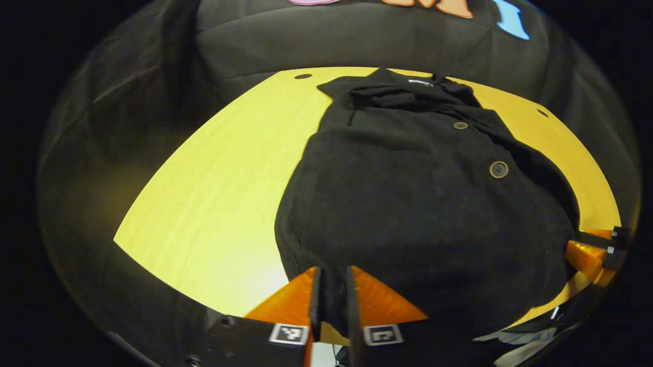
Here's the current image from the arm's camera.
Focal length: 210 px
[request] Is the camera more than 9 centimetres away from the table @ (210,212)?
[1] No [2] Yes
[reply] [2] Yes
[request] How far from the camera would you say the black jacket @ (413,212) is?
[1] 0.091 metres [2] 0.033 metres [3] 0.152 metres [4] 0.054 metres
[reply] [3] 0.152 metres
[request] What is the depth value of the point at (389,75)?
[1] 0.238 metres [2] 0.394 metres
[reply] [2] 0.394 metres
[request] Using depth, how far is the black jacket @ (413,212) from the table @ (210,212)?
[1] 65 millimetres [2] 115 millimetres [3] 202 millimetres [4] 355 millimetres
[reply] [3] 202 millimetres
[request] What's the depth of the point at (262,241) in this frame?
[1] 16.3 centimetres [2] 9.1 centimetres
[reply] [1] 16.3 centimetres
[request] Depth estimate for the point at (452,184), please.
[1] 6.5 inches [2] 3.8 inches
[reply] [1] 6.5 inches
